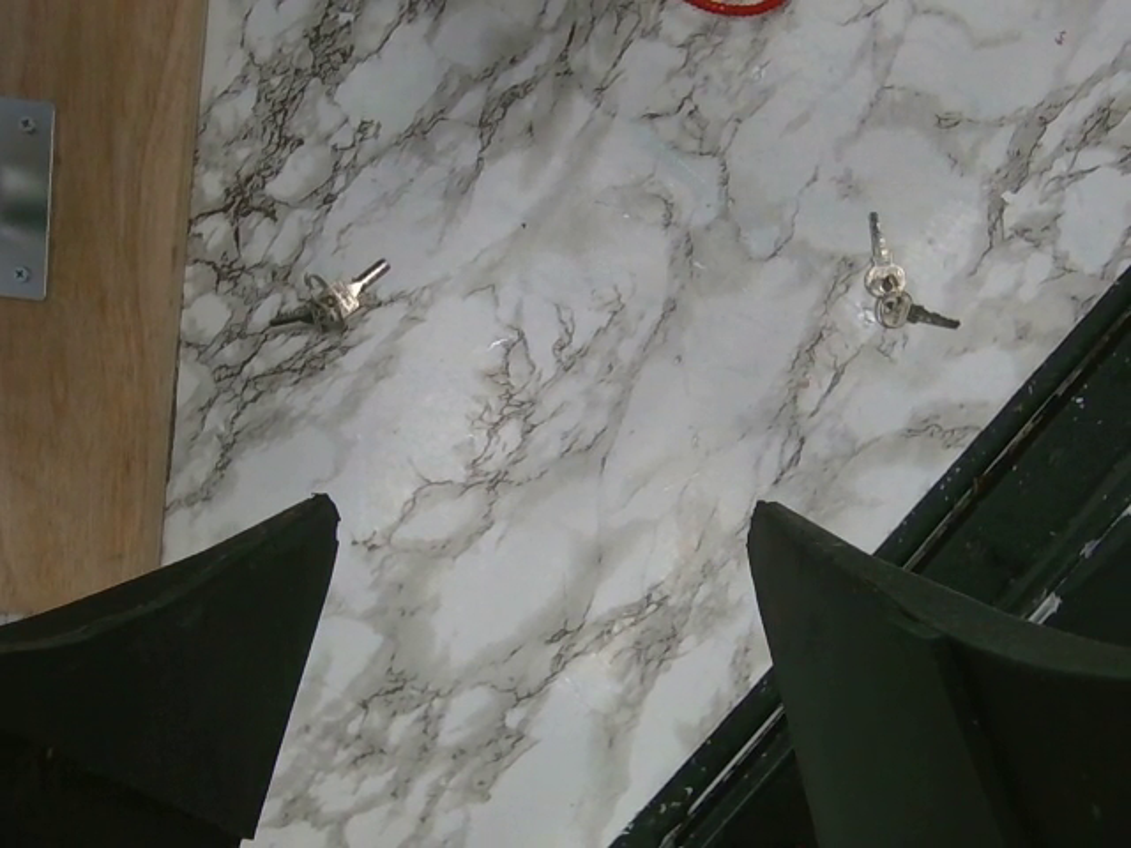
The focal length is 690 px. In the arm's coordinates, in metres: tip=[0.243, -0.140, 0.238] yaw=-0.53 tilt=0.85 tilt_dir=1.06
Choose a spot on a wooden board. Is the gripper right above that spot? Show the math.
Wooden board: at (89, 354)
Spot straight below the gripper: (565, 456)
Gap right in the image ≈ -0.252 m
Gap up in the image ≈ 0.055 m
Image right, in the arm's axes = (cos(yaw), sin(yaw)) = (cos(-0.53), sin(-0.53)) = (0.863, -0.506)
Image up, in the arm's axes = (-sin(yaw), cos(yaw)) = (0.506, 0.863)
Move = gap right × image right + gap up × image up = -0.252 × (0.863, -0.506) + 0.055 × (0.506, 0.863) = (-0.190, 0.175) m
New position = tip + move = (0.243, -0.140) + (-0.190, 0.175) = (0.053, 0.035) m
Distance to move = √((-0.190)² + 0.175²) = 0.258 m
Lined up (within 0.02 m)? 0.258 ≥ 0.02, so no
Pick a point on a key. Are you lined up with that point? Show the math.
Key: at (886, 278)
Spot straight below the gripper: (565, 456)
Gap right in the image ≈ 0.169 m
Gap up in the image ≈ 0.094 m
Image right, in the arm's axes = (cos(yaw), sin(yaw)) = (cos(-0.53), sin(-0.53)) = (0.863, -0.506)
Image up, in the arm's axes = (-sin(yaw), cos(yaw)) = (0.506, 0.863)
Move = gap right × image right + gap up × image up = 0.169 × (0.863, -0.506) + 0.094 × (0.506, 0.863) = (0.193, -0.004) m
New position = tip + move = (0.243, -0.140) + (0.193, -0.004) = (0.436, -0.144) m
Distance to move = √(0.193² + (-0.004)²) = 0.193 m
Lined up (within 0.02 m)? 0.193 ≥ 0.02, so no
